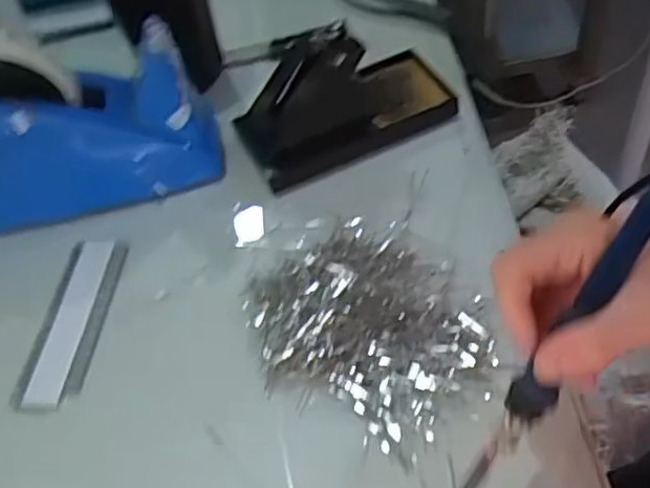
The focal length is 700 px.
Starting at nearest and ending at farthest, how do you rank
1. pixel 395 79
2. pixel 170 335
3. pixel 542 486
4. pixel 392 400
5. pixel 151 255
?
pixel 542 486 < pixel 392 400 < pixel 170 335 < pixel 151 255 < pixel 395 79

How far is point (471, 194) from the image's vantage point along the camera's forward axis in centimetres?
50.7

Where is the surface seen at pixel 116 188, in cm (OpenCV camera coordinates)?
(-14.8, -3.9, 52.5)

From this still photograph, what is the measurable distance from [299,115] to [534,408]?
0.992 feet

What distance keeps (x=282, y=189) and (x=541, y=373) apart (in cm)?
27.4

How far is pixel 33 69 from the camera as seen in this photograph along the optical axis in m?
0.470

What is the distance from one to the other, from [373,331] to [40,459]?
0.672 feet

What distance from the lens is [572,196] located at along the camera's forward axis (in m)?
0.948

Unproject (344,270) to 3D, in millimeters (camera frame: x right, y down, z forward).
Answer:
(13, 17, 451)

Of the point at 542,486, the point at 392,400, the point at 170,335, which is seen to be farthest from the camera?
the point at 170,335

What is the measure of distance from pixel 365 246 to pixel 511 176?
1.943 ft

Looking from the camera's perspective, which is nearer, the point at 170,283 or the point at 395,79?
the point at 170,283

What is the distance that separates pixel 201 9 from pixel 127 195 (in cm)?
15.9

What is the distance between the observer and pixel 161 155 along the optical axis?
514mm

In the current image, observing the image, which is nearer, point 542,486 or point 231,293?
point 542,486

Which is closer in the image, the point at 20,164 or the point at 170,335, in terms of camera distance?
the point at 170,335

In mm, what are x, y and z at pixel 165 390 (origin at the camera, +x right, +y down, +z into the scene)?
(-94, 88, 422)

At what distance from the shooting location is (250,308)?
17.84 inches

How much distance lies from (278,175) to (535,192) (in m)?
0.561

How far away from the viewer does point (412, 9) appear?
0.629 meters

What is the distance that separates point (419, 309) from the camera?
435 mm

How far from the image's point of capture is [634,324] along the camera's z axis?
0.296 metres

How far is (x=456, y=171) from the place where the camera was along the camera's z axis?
1.712 feet
